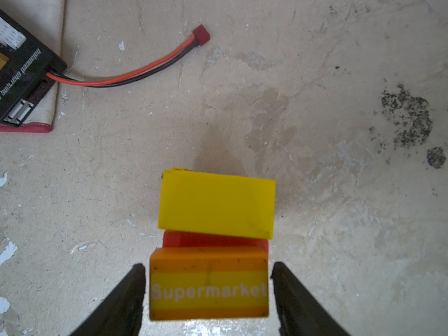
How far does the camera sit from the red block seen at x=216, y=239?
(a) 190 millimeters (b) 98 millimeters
(b)
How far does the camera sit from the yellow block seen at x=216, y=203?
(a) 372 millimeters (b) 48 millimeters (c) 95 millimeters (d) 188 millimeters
(c)
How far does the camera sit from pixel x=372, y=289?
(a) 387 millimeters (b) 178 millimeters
(b)
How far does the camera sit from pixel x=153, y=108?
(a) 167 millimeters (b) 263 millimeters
(a)
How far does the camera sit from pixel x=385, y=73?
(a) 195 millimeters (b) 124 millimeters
(a)
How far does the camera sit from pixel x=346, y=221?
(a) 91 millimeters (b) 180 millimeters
(b)
